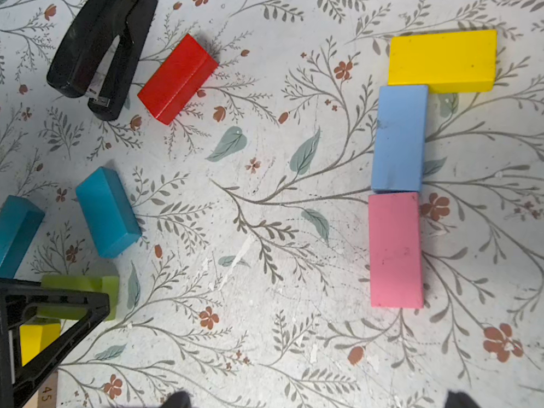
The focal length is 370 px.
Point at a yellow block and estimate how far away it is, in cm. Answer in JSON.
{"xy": [440, 59], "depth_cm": 21.8}
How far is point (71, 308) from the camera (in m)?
0.24
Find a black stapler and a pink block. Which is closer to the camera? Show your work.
Black stapler: at (101, 42), depth ≈ 27.7 cm
Pink block: at (397, 249), depth ≈ 20.7 cm
Comparison: 20.7 < 27.7
Closer: pink block
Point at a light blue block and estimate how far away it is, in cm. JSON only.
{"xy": [399, 140], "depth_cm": 21.7}
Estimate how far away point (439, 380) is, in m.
0.20
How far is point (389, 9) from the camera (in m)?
0.25
